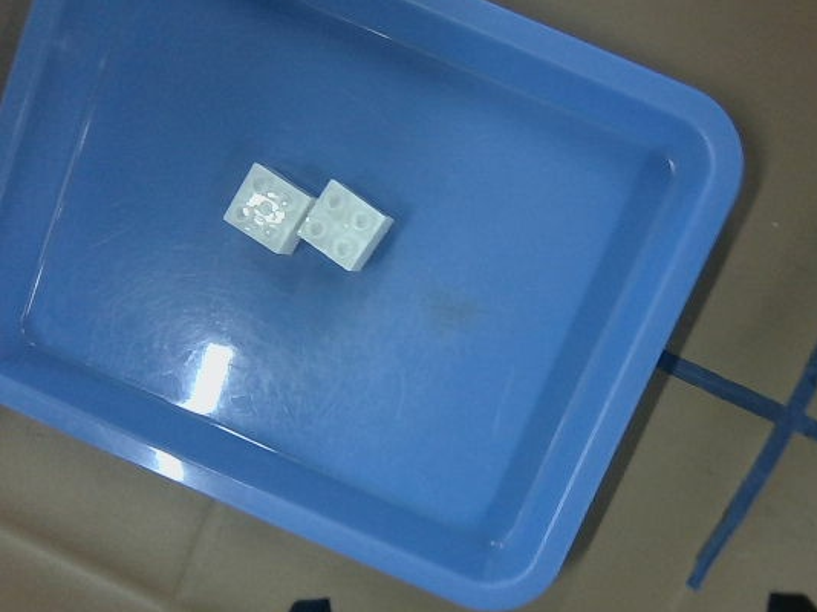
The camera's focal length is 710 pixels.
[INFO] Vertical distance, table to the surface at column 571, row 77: 29mm
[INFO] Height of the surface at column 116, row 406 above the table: 15mm
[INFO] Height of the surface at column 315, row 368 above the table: 0mm
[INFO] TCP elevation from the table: 208mm
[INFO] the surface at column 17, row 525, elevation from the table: 0mm
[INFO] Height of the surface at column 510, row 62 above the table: 22mm
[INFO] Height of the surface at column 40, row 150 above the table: 15mm
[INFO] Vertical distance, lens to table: 360mm
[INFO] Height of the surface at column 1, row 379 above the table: 32mm
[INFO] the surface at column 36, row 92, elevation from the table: 26mm
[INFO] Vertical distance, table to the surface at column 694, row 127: 33mm
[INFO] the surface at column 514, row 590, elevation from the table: 34mm
